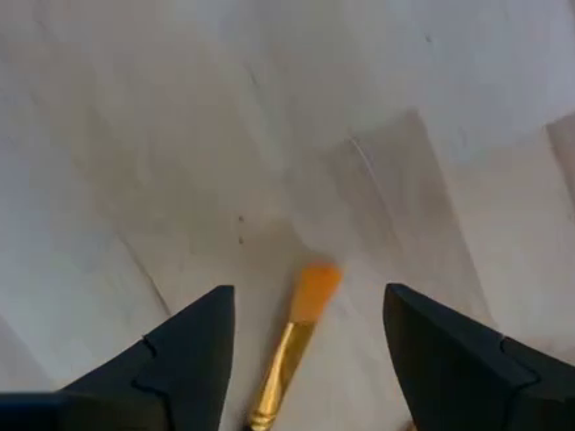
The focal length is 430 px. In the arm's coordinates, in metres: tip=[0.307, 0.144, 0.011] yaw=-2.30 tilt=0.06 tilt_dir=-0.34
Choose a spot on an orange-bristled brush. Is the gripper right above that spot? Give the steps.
Orange-bristled brush: at (284, 362)
Spot straight below the gripper: (316, 278)
Offset right in the image ≈ -0.009 m
Offset up in the image ≈ -0.027 m
Image right, in the arm's axes = (cos(yaw), sin(yaw)) = (cos(-2.30), sin(-2.30)) = (-0.666, -0.746)
Image up, in the arm's axes = (-sin(yaw), cos(yaw)) = (0.746, -0.666)
Move = offset right × image right + offset up × image up = -0.009 × (-0.666, -0.746) + (-0.027) × (0.746, -0.666) = (-0.014, 0.025) m
Goal = tip + move = (0.307, 0.144) + (-0.014, 0.025) = (0.293, 0.169) m
Length of the move = √((-0.014)² + 0.025²) = 0.029 m
Lined up (within 0.02 m)? 0.029 ≥ 0.02, so no
